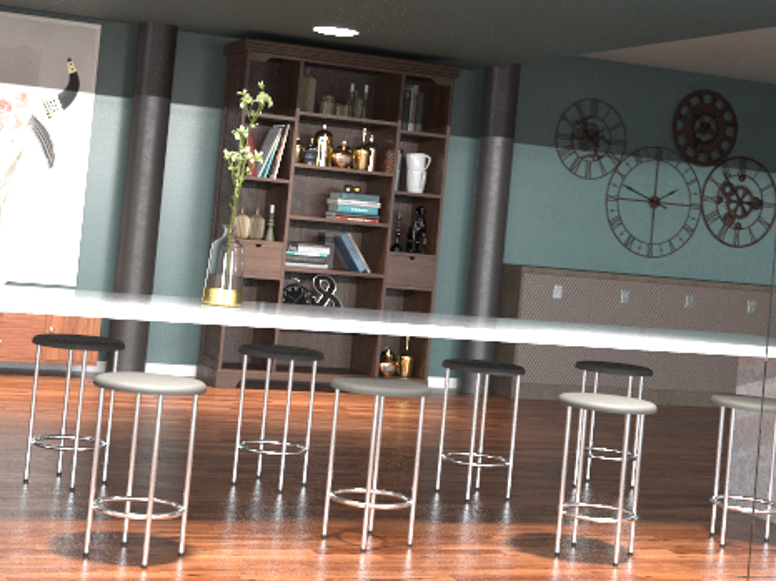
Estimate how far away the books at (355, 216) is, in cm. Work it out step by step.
Endpoints: (324, 213), (379, 218)
Physical size ≈ 32.8 cm
Apparent size = sqrt((379 - 324)^2 + (218 - 213)^2) = 55 px
Focal length ≈ 1480 px
Distance from the camera = focal length * physical size / apparent size = 1480 * 32.8 / 55 = 882.6 cm
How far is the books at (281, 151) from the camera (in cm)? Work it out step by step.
Endpoints: (287, 125), (276, 177)
Physical size ≈ 31.2 cm
Apparent size = sqrt((287 - 276)^2 + (177 - 125)^2) = 53 px
Distance from the camera = focal length * physical size / apparent size = 1480 * 31.2 / 53 = 871.2 cm
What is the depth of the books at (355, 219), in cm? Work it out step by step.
Endpoints: (324, 216), (379, 220)
Physical size ≈ 32.9 cm
Apparent size = sqrt((379 - 324)^2 + (220 - 216)^2) = 55 px
Distance from the camera = focal length * physical size / apparent size = 1480 * 32.9 / 55 = 885.3 cm
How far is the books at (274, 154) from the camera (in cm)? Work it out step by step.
Endpoints: (284, 124), (268, 178)
Physical size ≈ 32.7 cm
Apparent size = sqrt((284 - 268)^2 + (178 - 124)^2) = 56 px
Distance from the camera = focal length * physical size / apparent size = 1480 * 32.7 / 56 = 864.2 cm
